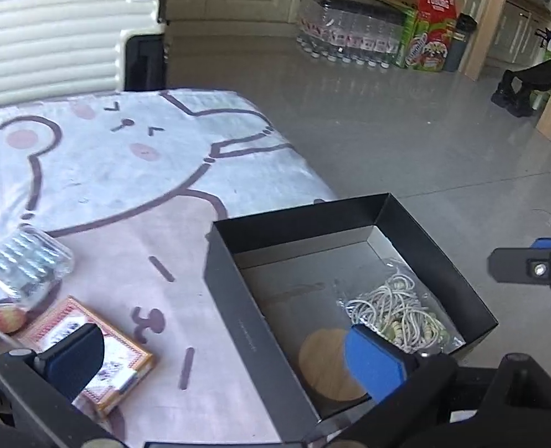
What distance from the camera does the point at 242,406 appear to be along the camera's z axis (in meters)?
0.286

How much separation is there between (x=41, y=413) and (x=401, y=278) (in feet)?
1.217

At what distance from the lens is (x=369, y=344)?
0.421 ft

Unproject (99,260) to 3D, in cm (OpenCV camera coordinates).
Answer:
(-16.1, 3.3, 35.6)

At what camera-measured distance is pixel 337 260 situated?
16.16 inches

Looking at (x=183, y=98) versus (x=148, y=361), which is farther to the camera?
(x=183, y=98)

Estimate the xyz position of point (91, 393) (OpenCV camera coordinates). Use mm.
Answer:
(-124, 117, 247)

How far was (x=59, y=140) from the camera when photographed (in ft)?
1.590

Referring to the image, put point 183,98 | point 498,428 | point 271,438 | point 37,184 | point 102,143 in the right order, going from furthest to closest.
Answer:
point 183,98
point 102,143
point 37,184
point 271,438
point 498,428

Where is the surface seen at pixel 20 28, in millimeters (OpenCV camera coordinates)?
(-346, -279, 449)

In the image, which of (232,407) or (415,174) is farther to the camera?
(415,174)

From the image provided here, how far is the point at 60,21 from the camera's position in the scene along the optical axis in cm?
47.5

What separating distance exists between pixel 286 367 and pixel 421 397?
0.587 ft

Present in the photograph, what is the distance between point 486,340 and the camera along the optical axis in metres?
0.614

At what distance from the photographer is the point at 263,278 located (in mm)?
372

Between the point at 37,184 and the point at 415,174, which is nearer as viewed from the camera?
the point at 37,184

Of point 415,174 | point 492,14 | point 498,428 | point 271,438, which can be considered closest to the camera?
point 498,428

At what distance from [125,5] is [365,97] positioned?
89.2 cm

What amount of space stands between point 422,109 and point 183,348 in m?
1.237

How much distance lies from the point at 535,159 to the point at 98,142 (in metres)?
1.419

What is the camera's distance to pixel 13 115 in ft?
1.626

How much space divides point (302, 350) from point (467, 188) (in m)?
0.825

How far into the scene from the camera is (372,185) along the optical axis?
86.9cm
